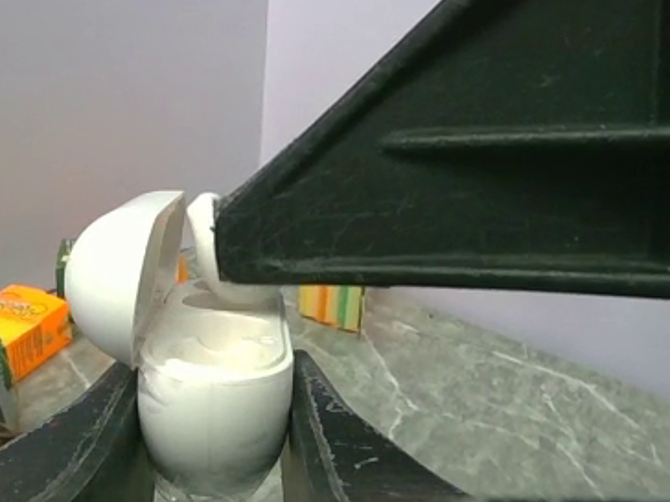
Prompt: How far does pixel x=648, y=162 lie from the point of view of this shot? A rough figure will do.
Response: About 12 centimeters

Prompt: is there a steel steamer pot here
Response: No

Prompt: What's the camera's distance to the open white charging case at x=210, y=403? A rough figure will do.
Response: About 10 centimeters

